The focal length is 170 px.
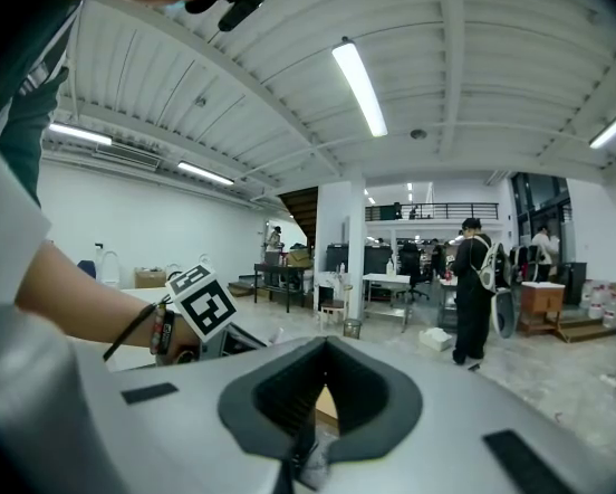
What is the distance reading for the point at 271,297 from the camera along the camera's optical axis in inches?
153.19

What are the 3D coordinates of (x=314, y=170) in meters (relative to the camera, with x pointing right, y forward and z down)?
(0.105, 3.371, -1.606)

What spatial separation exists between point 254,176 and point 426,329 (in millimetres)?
4302

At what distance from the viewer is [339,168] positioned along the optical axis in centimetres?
305.5

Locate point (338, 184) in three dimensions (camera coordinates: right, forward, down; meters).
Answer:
(0.776, 4.191, -1.621)

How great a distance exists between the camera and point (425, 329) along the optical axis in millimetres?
2027

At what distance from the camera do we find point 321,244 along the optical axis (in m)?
3.635

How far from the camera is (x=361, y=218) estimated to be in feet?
9.406

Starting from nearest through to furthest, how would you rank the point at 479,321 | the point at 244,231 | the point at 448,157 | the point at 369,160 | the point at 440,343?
the point at 479,321
the point at 440,343
the point at 448,157
the point at 369,160
the point at 244,231

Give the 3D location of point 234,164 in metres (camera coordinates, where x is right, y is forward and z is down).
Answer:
(-1.467, 3.077, -1.612)

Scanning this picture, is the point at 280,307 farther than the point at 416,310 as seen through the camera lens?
Yes

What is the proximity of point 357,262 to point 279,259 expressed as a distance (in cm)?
183.8

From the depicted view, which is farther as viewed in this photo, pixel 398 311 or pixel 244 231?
pixel 244 231

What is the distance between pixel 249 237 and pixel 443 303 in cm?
517.4

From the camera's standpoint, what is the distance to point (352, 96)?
5.012 feet

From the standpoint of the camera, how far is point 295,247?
4.724m

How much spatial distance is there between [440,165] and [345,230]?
8.922 feet

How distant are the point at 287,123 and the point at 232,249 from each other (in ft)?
12.682

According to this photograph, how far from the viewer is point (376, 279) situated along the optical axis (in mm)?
2393

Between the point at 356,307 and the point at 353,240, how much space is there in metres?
1.182

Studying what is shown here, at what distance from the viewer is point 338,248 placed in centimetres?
326.3

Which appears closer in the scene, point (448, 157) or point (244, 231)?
point (448, 157)

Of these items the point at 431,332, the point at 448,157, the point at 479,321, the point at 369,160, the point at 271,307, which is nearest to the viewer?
the point at 479,321
